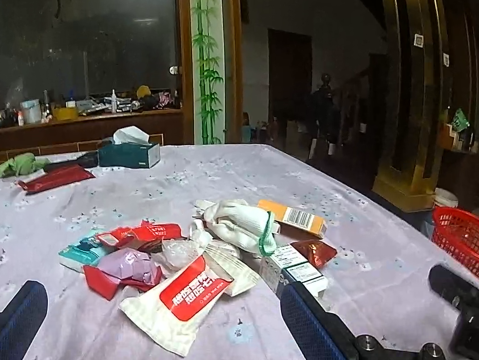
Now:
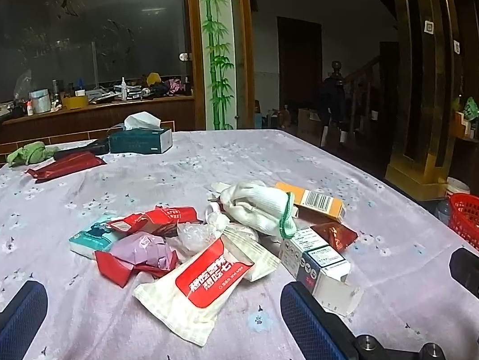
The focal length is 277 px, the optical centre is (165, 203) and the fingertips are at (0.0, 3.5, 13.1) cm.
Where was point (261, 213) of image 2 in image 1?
[242, 231]
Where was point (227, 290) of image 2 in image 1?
[208, 304]
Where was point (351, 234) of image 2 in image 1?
[330, 250]
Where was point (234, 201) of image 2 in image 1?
[217, 219]
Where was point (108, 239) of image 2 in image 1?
[96, 253]
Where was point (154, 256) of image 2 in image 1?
[139, 271]
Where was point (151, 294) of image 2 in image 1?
[136, 308]
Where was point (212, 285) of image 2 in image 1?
[194, 299]
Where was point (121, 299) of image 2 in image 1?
[108, 311]
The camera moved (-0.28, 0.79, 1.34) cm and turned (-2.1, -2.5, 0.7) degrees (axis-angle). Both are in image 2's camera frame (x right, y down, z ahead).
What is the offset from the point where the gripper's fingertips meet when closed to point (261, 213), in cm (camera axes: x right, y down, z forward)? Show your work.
Match in image 1: (242, 231)
Lens distortion: small
Without the rotation = (242, 231) rotated by (2.1, 2.5, -0.7) degrees = (255, 220)
Disparity in y = 220 - 213 = 7 px, too small to triangulate
Estimated depth ~ 26.1 cm
Right of the camera ~ 9.5 cm
Down from the camera ~ 1.0 cm
From the fingertips = (right, down, depth) - fingertips = (9.5, 1.0, 26.1) - (0.0, 3.5, 13.1) = (9.5, -2.5, 13.0) cm
Would the fingertips close on that exact spot? no
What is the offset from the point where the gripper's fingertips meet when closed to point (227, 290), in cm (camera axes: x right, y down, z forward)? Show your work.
Match in image 1: (208, 304)
Lens distortion: small
Without the rotation = (208, 304) rotated by (2.1, 2.5, -0.7) degrees = (221, 293)
Disparity in x = 221 - 227 = -6 px, too small to triangulate
Estimated depth ~ 20.7 cm
Right of the camera ~ 5.0 cm
Down from the camera ~ 6.8 cm
From the fingertips = (right, down, depth) - fingertips = (5.0, 6.8, 20.7) - (0.0, 3.5, 13.1) = (5.0, 3.3, 7.6) cm
Would the fingertips close on that exact spot? no
